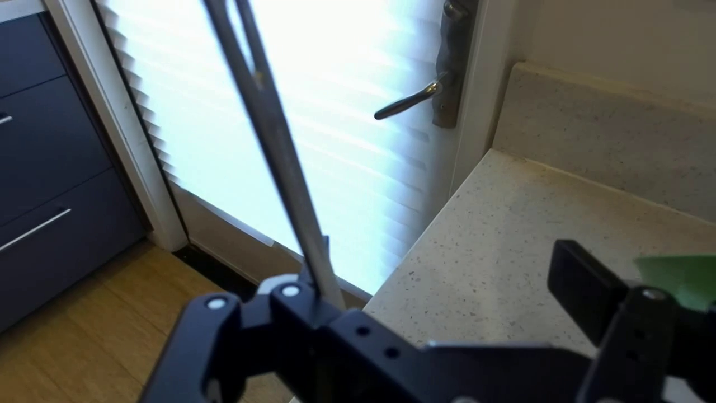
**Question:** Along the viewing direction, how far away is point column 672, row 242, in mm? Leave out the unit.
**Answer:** 381

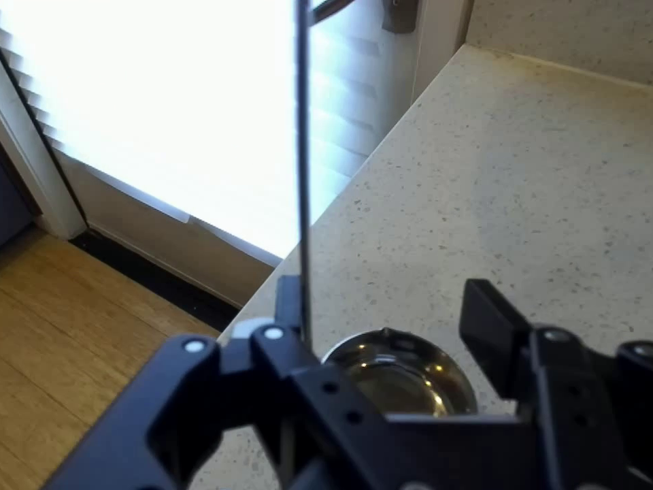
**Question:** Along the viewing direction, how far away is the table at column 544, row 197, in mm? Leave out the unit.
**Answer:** 321

